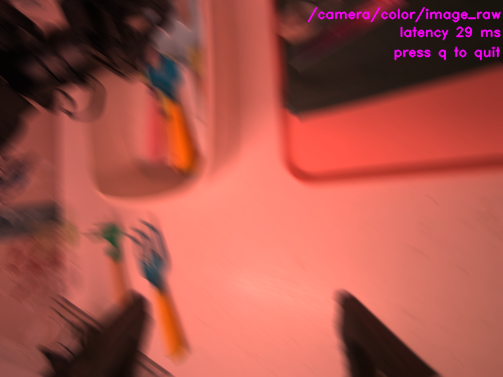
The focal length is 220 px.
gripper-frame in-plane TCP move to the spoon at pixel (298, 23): right by 61 mm; up by 121 mm
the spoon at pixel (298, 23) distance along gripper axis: 221 mm
